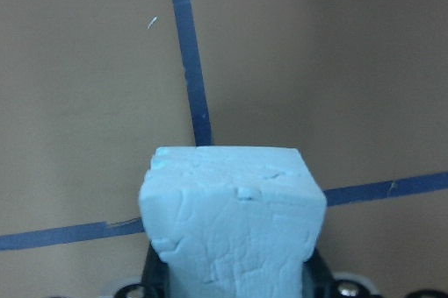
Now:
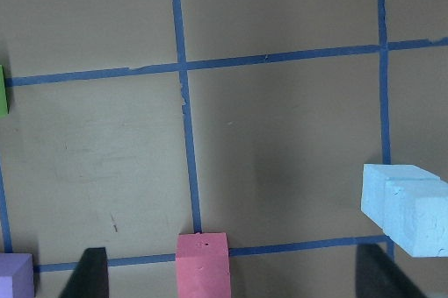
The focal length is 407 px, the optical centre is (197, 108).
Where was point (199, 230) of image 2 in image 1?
out of view
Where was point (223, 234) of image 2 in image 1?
out of view
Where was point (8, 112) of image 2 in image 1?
out of view
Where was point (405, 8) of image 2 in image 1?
out of view
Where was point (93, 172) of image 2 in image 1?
out of view
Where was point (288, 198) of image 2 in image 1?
out of view
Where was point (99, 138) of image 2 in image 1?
out of view
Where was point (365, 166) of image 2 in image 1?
out of view
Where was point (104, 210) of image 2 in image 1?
out of view
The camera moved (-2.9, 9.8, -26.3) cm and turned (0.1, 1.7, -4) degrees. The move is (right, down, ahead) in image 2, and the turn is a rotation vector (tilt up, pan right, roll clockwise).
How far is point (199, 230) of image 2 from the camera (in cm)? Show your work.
In image 1: out of view, so can't triangulate
Estimated depth ≈ 51.4 cm
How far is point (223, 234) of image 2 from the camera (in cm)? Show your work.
In image 1: out of view, so can't triangulate
Estimated depth ≈ 51.0 cm
